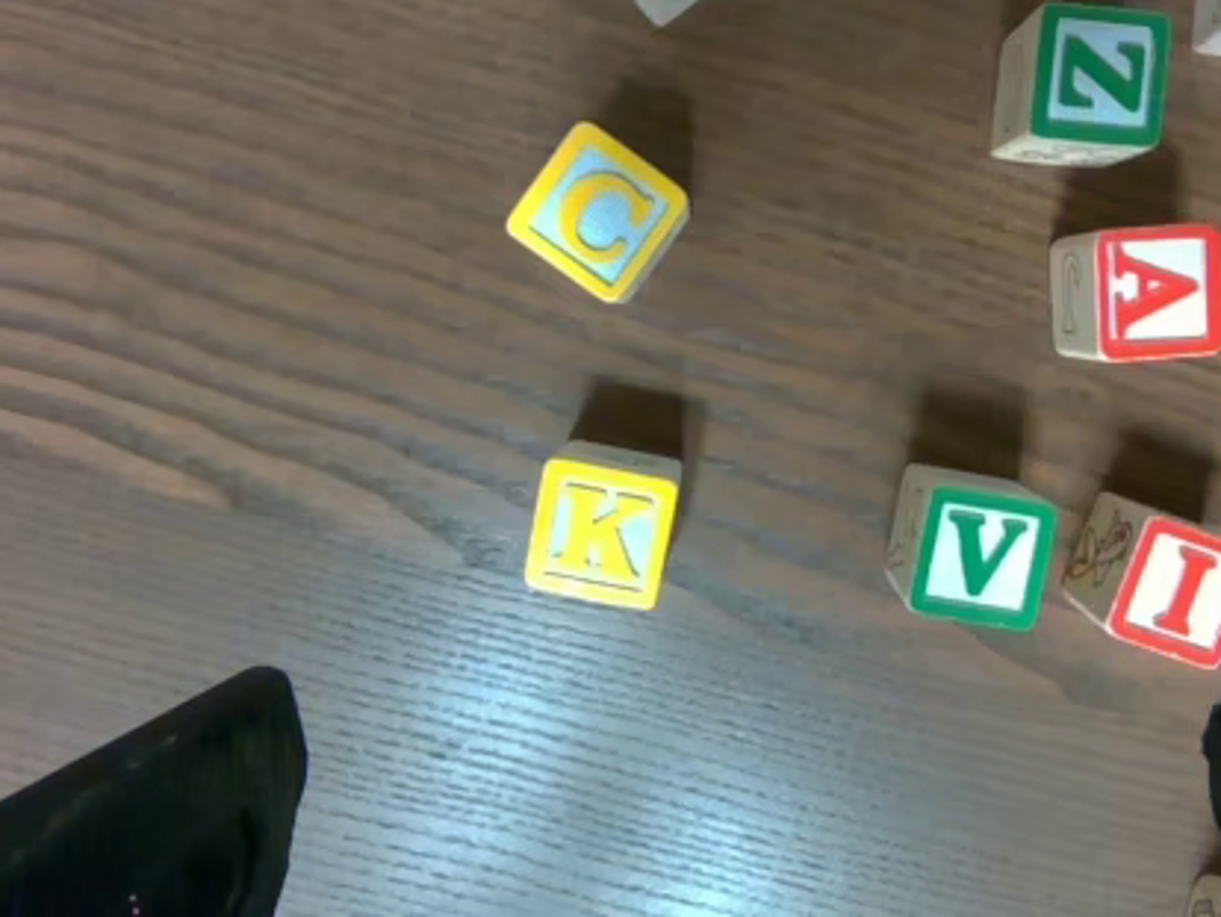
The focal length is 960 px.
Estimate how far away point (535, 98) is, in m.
0.235
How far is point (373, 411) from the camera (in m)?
0.240
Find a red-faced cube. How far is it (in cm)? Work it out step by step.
Location: (1136, 278)
Edge pixels: (1136, 228), (1136, 361)
Size in the image = 361 - 228 = 133 px
Real size: about 3.0 cm
Depth = focal length * real size / size in the image = 960 * 3.0 / 133 = 21.7 cm
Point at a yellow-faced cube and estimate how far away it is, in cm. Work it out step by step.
Location: (600, 219)
Edge pixels: (541, 171), (660, 258)
Size in the image = sqrt((660 - 541)^2 + (258 - 171)^2) = 147 px
Real size: about 3.2 cm
Depth = focal length * real size / size in the image = 960 * 3.2 / 147 = 20.9 cm
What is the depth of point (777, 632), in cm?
24.8
